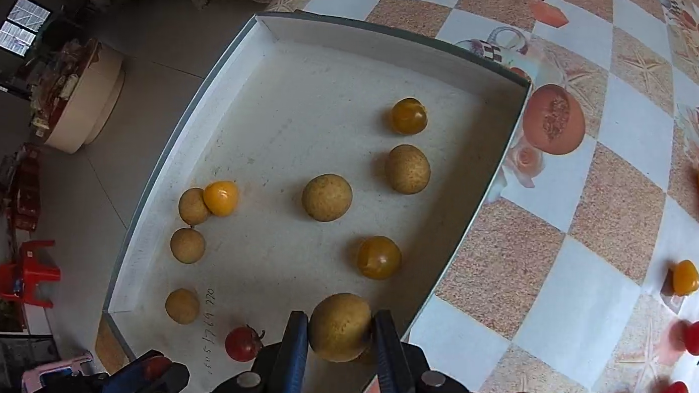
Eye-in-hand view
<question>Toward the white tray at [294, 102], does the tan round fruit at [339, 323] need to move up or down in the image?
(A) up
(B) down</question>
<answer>(A) up</answer>
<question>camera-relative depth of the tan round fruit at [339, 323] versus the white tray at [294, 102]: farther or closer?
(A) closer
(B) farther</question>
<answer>(A) closer</answer>
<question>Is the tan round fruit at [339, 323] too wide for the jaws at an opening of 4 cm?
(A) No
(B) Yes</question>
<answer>(A) No</answer>
